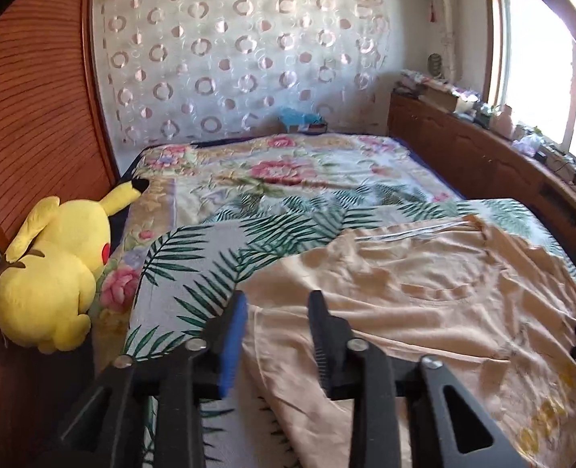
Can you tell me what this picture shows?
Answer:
A black gripper reaches over a bed where a beige cloth lies on leaf-print and floral fabric, with a soft toy on the left and wooden furniture around the room.
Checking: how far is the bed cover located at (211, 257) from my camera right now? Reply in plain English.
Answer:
It's about 23.2 cm away.
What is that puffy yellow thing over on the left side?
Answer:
It looks like a yellow stuffed toy.
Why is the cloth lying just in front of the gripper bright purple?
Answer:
It isn't purple; it's beige.
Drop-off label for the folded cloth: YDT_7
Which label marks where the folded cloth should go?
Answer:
The folded cloth should go to YDT_7.
